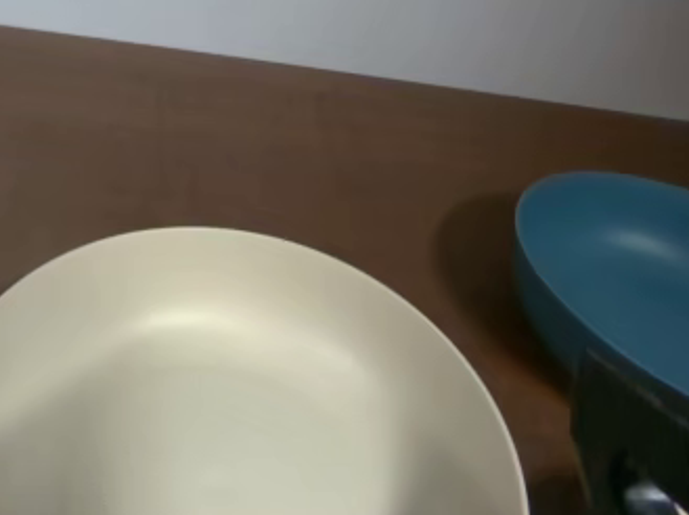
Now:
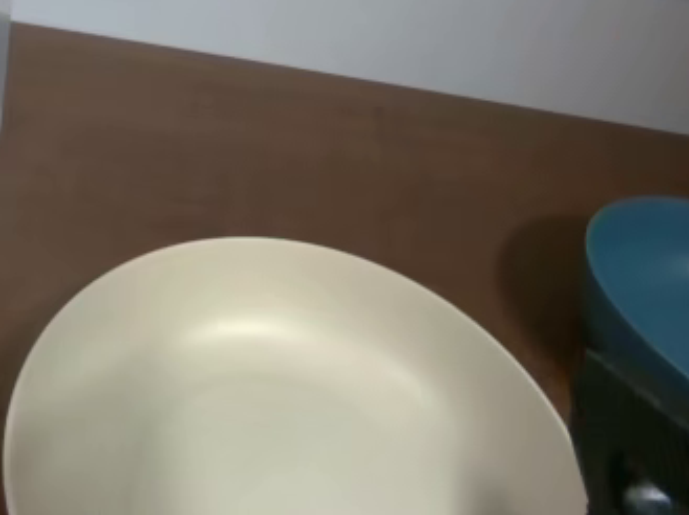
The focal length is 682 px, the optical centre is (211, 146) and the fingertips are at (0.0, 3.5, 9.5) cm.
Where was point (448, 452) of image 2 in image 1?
[386, 435]
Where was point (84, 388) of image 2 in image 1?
[14, 387]
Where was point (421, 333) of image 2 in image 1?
[359, 317]
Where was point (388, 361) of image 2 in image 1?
[326, 345]
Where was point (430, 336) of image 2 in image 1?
[367, 319]
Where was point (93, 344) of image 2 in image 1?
[23, 342]
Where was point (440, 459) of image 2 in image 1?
[379, 442]
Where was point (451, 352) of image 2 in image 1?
[387, 334]
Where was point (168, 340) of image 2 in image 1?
[100, 334]
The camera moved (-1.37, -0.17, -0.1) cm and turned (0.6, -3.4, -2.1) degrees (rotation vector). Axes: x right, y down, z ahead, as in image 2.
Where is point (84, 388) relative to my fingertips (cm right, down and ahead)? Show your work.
Same point in image 1: (14, 387)
Lens distortion: small
With the camera's turn undone = (14, 387) rotated by (-0.6, 3.4, 2.1) degrees = (48, 385)
Shift in x = 48 - 84 = -36 px
Pixels from centre = 48 - 211 = -163 px
Depth = (focal length · move right - pixels from centre · move ahead) / shift = (682 · (-1.37) - (-163) · (-0.1)) / (-36) = (-934.34 - 16.3) / (-36) = -950.64 / (-36) = 26.4 cm
Right of the camera = (x - centre x) · depth / focal length = (84 - 211) · 26.4 / 682 = -4.9 cm
Down from the camera = (y - centre y) · depth / focal length = (388 - 146) · 26.4 / 682 = 9.4 cm
Offset = (right, down, depth) - fingertips = (-4.9, 9.4, 26.4) - (0.0, 3.5, 9.5) = (-4.9, 5.9, 16.9) cm
Between the fingers? no
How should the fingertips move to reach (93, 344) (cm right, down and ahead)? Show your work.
Same point in image 1: (23, 342)
Lens distortion: small
With the camera's turn undone = (23, 342) rotated by (-0.6, 3.4, 2.1) degrees = (58, 341)
Shift in x = 58 - 93 = -35 px
Pixels from centre = 58 - 211 = -153 px
Depth = (focal length · move right - pixels from centre · move ahead) / shift = (682 · (-1.37) - (-153) · (-0.1)) / (-35) = (-934.34 - 15.3) / (-35) = -949.64 / (-35) = 27.1 cm
Right of the camera = (x - centre x) · depth / focal length = (93 - 211) · 27.1 / 682 = -4.7 cm
Down from the camera = (y - centre y) · depth / focal length = (344 - 146) · 27.1 / 682 = 7.9 cm
Offset = (right, down, depth) - fingertips = (-4.7, 7.9, 27.1) - (0.0, 3.5, 9.5) = (-4.7, 4.4, 17.6) cm
Between the fingers? no
